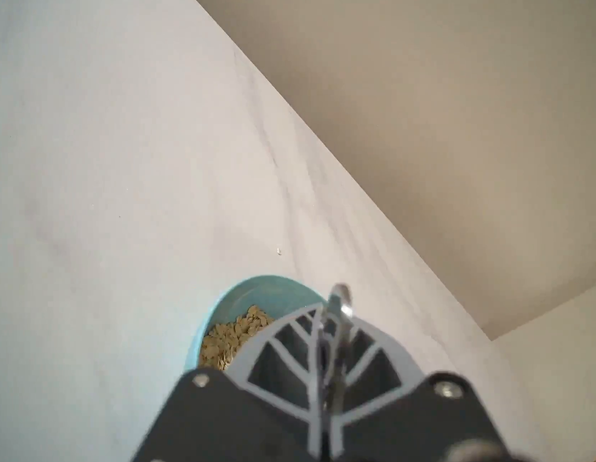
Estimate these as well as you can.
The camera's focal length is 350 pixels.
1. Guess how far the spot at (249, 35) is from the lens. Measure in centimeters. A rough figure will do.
Approx. 81 cm.
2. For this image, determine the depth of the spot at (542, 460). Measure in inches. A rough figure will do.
Approx. 32 in.
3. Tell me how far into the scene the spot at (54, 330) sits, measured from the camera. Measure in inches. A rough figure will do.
Approx. 7 in.
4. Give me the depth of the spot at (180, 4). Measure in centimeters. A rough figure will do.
Approx. 60 cm.
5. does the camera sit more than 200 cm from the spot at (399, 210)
No.
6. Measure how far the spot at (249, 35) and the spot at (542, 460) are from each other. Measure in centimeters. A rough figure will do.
Approx. 139 cm.
